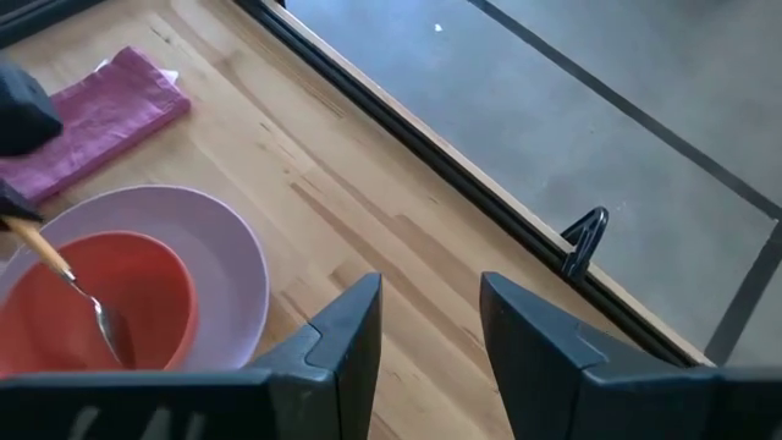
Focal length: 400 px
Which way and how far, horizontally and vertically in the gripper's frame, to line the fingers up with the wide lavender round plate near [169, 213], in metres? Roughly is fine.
0.26 metres left, 0.09 metres down
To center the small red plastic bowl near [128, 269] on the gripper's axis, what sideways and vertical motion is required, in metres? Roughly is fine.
0.27 metres left, 0.12 metres down
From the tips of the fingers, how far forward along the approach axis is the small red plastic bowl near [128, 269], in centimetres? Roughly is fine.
24 centimetres
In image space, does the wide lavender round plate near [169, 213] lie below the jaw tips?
no
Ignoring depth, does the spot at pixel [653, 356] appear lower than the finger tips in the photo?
yes
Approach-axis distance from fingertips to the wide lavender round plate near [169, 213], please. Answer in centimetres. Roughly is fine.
31 centimetres
